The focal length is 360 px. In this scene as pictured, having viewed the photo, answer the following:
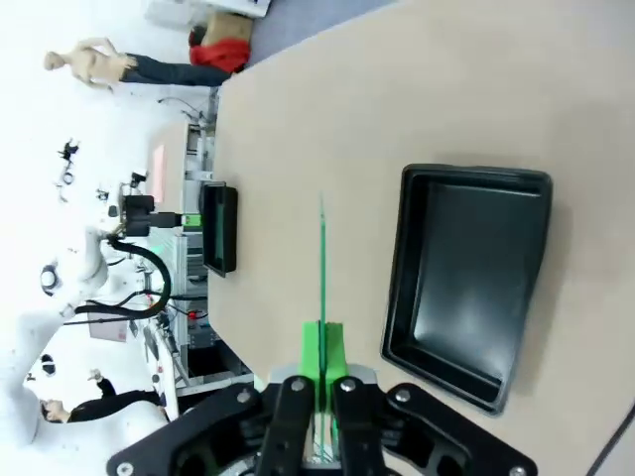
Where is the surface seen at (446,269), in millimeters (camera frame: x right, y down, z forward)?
(119, 20, 312)

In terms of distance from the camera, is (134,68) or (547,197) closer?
(547,197)

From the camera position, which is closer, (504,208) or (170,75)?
(504,208)

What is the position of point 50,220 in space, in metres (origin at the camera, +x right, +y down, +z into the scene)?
(-2.302, -0.232, 2.448)

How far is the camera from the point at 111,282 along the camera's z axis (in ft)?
5.07

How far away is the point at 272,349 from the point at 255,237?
0.20 meters

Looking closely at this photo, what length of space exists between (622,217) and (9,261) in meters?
3.54

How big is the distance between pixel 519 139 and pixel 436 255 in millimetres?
132

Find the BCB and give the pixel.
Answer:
[322,260]

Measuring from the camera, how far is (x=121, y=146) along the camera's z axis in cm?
273.4

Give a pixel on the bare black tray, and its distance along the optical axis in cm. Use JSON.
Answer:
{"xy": [464, 282], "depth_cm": 29.7}

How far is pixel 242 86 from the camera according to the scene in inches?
26.11

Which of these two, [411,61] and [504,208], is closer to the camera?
[504,208]

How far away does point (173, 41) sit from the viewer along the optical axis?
9.084 feet

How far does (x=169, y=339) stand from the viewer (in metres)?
1.85

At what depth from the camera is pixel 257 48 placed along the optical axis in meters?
2.42

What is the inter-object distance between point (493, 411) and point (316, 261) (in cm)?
30.1

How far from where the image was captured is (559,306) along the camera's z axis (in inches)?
8.86

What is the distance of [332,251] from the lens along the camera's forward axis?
44.9 centimetres
